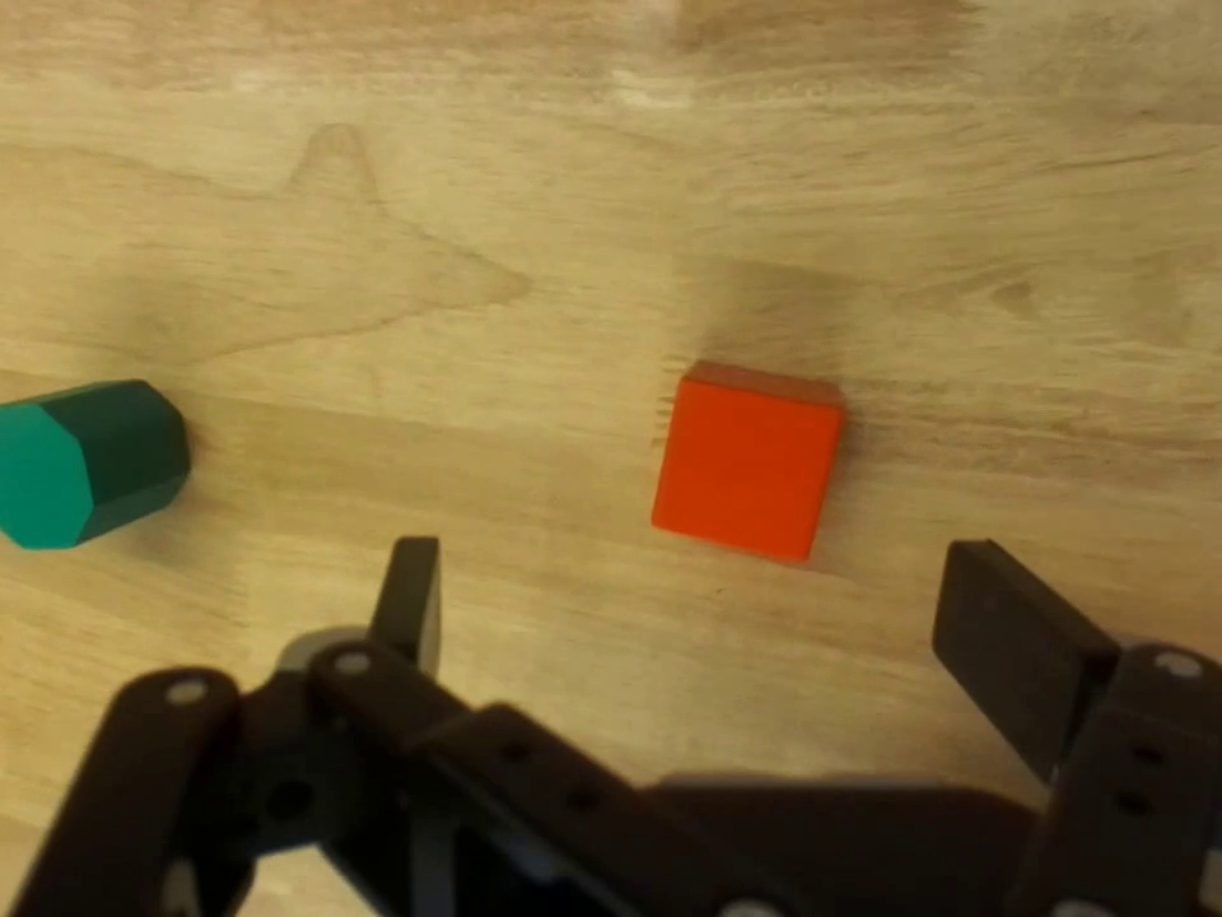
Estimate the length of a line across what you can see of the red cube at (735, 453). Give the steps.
Physical size ≈ 3.2 cm
Edge pixels: (667, 436), (829, 478)
Size in the image = √((829 − 667)² + (478 − 436)²) = 167 px
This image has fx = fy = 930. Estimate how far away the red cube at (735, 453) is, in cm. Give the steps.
Distance = focal length × physical size ÷ size in the image = 930 × 3.2 ÷ 167 = 17.8 cm
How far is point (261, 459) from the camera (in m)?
0.25
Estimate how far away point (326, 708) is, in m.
0.11
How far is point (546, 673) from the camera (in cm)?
24.3
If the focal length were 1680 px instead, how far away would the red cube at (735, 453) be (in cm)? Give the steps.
Distance = focal length × physical size ÷ size in the image = 1680 × 3.2 ÷ 167 = 32.2 cm
